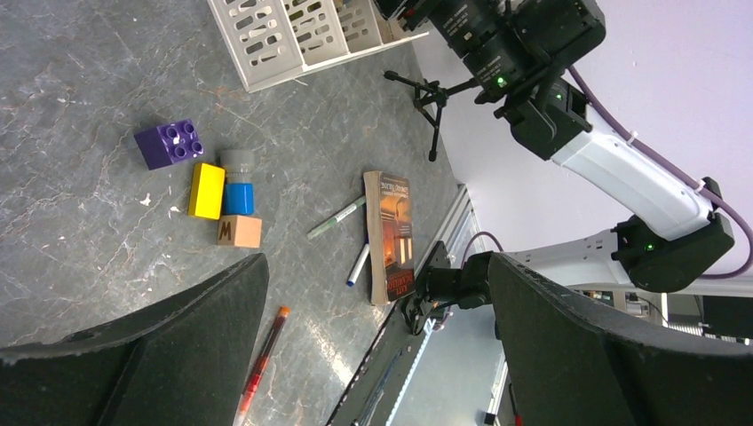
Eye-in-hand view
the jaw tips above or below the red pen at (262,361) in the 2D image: above
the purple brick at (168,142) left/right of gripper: left
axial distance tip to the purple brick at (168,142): 15.9 cm
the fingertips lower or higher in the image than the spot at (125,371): higher
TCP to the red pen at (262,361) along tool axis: 5.7 cm
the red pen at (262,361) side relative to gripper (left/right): left
